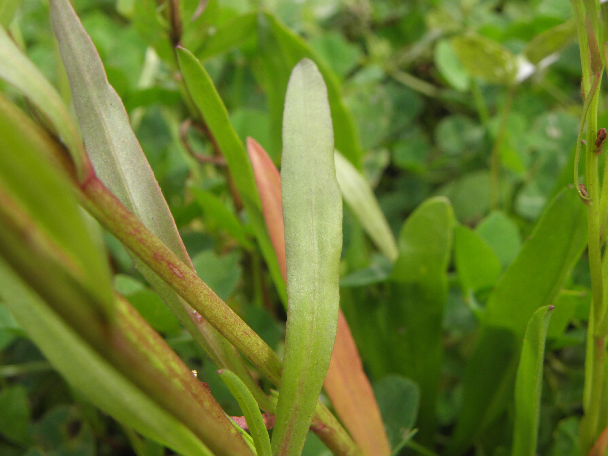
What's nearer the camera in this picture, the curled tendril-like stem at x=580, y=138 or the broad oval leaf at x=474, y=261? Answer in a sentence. When the curled tendril-like stem at x=580, y=138 and the broad oval leaf at x=474, y=261 are compared by distance to the camera, the closer is the curled tendril-like stem.
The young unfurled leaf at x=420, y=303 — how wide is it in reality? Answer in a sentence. Width-wise, the young unfurled leaf at x=420, y=303 comes in at 0.4 inches.
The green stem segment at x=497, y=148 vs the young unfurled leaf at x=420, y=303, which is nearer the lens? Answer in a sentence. Of the young unfurled leaf at x=420, y=303 and the green stem segment at x=497, y=148, the one nearer the lens is the young unfurled leaf.
